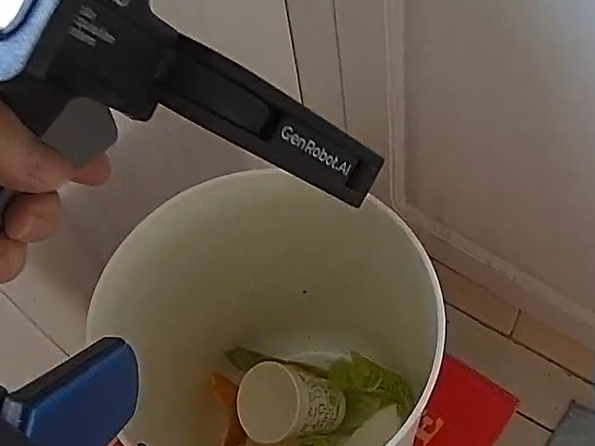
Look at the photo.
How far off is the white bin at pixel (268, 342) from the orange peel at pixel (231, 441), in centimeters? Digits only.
10.4
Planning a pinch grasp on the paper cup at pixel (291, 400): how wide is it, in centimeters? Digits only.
6.8
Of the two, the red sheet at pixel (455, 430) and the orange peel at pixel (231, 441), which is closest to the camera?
orange peel
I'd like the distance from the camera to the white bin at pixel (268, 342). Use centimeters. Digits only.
68.5
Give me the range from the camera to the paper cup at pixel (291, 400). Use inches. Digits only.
23.8
